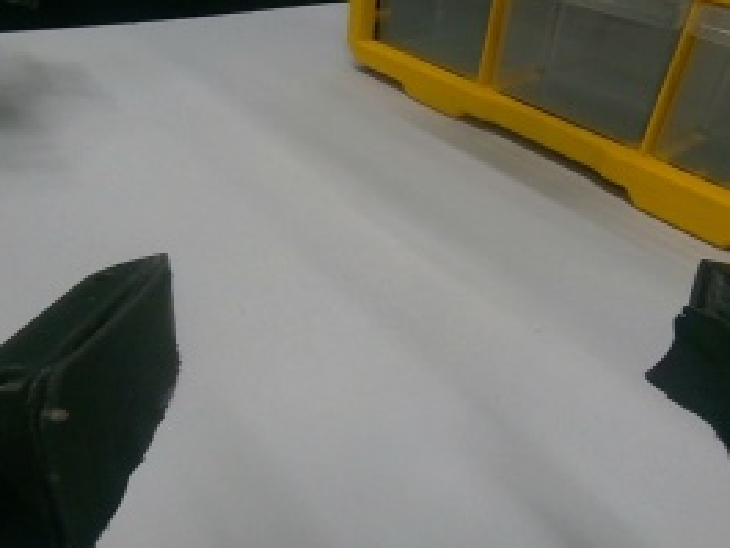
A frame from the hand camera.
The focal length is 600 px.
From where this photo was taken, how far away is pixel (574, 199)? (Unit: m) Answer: 0.336 m
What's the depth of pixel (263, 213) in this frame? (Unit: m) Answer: 0.298 m
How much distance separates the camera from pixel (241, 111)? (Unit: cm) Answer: 40.0 cm
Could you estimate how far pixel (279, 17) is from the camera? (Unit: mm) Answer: 595 mm
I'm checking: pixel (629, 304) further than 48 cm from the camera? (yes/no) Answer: no
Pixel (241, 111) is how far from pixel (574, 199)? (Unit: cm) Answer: 22.2 cm
